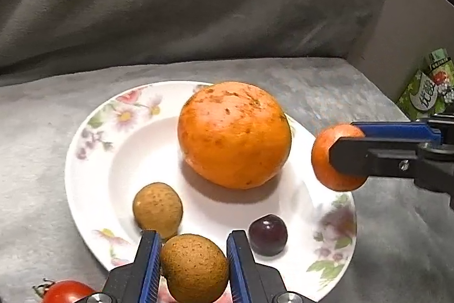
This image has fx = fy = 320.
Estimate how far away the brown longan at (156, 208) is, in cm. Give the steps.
Real size ≈ 2.8 cm
Endpoints: (134, 196), (181, 221)
Apparent size = √((181 − 134)² + (221 − 196)²) = 53 px
Depth = focal length × real size / apparent size = 320 × 2.8 / 53 = 16.9 cm
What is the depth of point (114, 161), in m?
0.192
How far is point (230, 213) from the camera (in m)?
0.202
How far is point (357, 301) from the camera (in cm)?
17.1
